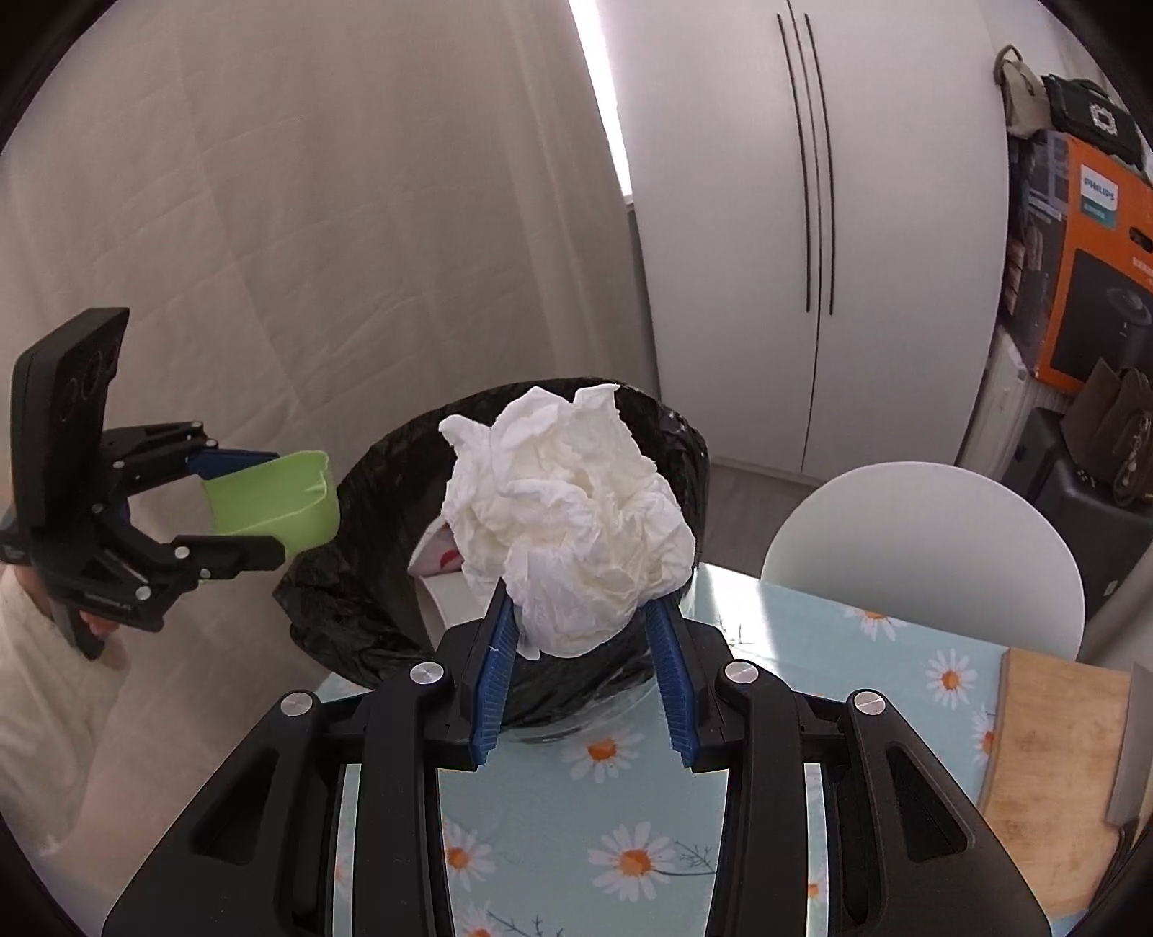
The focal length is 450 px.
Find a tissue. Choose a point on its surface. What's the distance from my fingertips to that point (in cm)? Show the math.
Where the fingertips would meet: at (578, 601), depth ≈ 12.9 cm
Tissue: at (554, 502), depth ≈ 9.7 cm
Ahead = object depth − fingertip depth = 9.7 − 12.9 = -3.2 cm
Right of the fingertips ≈ -0.6 cm
Down from the fingertips ≈ -3.1 cm
Distance = √(ahead² + right² + down²) = √((-3.2)² + (-0.6)² + (-3.1)²) = 4.5 cm
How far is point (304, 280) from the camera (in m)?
0.45
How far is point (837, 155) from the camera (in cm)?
66.3
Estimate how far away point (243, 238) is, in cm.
36.1
